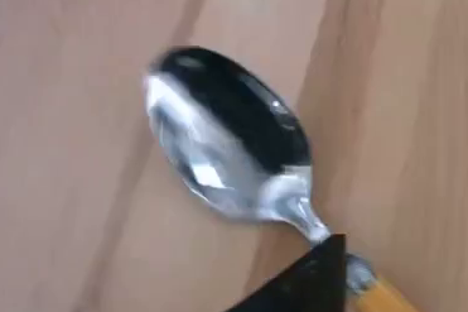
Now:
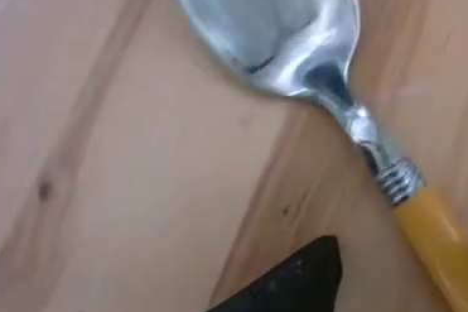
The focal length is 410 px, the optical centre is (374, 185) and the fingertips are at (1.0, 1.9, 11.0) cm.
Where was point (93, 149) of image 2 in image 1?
[113, 285]
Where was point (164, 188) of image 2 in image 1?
[172, 305]
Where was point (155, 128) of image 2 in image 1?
[160, 261]
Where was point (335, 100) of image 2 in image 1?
[298, 218]
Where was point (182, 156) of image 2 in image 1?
[184, 278]
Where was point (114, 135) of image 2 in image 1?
[128, 272]
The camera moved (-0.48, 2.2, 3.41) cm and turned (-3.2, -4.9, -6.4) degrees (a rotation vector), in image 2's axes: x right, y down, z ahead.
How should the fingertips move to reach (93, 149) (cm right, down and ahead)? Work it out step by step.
Match in image 1: (113, 285)
Lens distortion: small
Without the rotation = (113, 285) rotated by (3.2, 4.9, 6.4) degrees = (154, 231)
Parallax in y = 231 − 149 = 82 px
Pixels from centre = 231 − 185 = 46 px
Depth = (focal length × move down − pixels from centre × move ahead) / parallax = (410 × 2.2 − 46 × 3.41) / 82 = (902 − 156.86) / 82 = 745.14 / 82 = 9.1 cm
Right of the camera = (x − centre x) × depth / focal length = (93 − 374) × 9.1 / 410 = -6.2 cm
Down from the camera = (y − centre y) × depth / focal length = (149 − 185) × 9.1 / 410 = -0.8 cm
From the fingertips = (right, down, depth) − fingertips = (-6.2, -0.8, 9.1) − (1.0, 1.9, 11.0) = (-7.2, -2.7, -1.9) cm
If I closed now, would that point be between the fingertips? no
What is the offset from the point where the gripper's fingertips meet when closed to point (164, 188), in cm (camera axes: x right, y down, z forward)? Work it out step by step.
Match in image 1: (172, 305)
Lens distortion: small
Without the rotation = (172, 305) rotated by (3.2, 4.9, 6.4) degrees = (206, 256)
Parallax in y = 256 − 188 = 68 px
Pixels from centre = 256 − 185 = 71 px
Depth = (focal length × move down − pixels from centre × move ahead) / parallax = (410 × 2.2 − 71 × 3.41) / 68 = (902 − 242.11) / 68 = 659.89 / 68 = 9.7 cm
Right of the camera = (x − centre x) × depth / focal length = (164 − 374) × 9.7 / 410 = -5.0 cm
Down from the camera = (y − centre y) × depth / focal length = (188 − 185) × 9.7 / 410 = 0.1 cm
From the fingertips = (right, down, depth) − fingertips = (-5.0, 0.1, 9.7) − (1.0, 1.9, 11.0) = (-6.0, -1.8, -1.3) cm
If I closed now, would that point be between the fingertips? no
